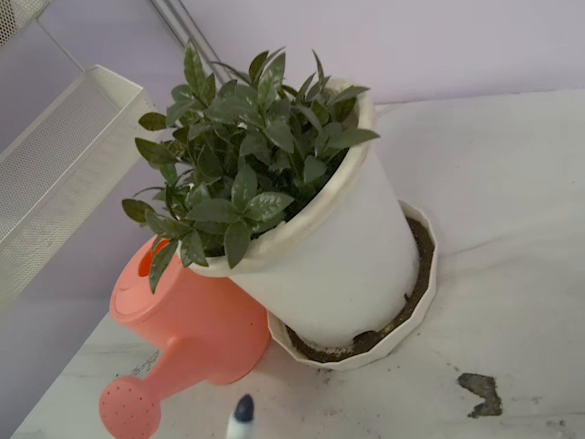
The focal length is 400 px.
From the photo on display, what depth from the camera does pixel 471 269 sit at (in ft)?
1.003

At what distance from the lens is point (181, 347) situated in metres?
0.313

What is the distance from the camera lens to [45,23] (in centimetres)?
55.1

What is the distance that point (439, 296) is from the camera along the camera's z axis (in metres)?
0.306

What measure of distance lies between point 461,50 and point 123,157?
392 millimetres

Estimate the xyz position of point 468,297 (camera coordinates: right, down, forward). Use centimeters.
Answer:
(13.1, 5.5, 29.3)

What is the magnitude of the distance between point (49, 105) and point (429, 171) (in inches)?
19.61

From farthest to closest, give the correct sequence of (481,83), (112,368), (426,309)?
(112,368) → (481,83) → (426,309)

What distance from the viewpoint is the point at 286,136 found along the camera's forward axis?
0.215 metres

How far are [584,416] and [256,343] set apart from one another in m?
0.245

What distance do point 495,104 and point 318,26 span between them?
225mm

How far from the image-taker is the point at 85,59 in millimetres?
586

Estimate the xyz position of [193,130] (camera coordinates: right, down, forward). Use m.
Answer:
(-0.058, -0.047, 0.242)

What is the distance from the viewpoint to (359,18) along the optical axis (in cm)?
46.2

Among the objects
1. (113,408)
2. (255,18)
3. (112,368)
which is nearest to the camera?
(113,408)

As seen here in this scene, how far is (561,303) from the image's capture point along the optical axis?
10.03 inches

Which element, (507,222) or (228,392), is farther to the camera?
(228,392)

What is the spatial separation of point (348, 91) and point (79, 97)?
44.8 cm

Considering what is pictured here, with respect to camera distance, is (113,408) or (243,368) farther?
(243,368)

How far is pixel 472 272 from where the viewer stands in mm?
305

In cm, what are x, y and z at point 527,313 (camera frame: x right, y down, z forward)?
(15.7, 6.0, 26.3)

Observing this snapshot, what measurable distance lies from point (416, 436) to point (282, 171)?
0.182 metres

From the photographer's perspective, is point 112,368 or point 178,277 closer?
point 178,277
